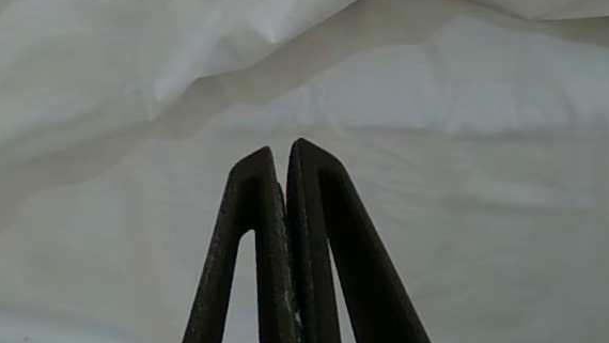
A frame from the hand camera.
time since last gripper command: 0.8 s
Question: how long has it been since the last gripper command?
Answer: it's been 0.8 seconds since the last gripper command.

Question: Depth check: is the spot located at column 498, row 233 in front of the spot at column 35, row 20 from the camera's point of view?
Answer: No

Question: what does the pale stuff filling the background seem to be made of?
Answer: some kind of fabric

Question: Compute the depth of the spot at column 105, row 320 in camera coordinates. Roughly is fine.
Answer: 47cm

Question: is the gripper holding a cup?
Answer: no, it isn't

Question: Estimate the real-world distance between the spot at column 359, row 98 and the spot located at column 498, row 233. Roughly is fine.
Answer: 11cm

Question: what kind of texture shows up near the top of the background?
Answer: soft folds and wrinkles

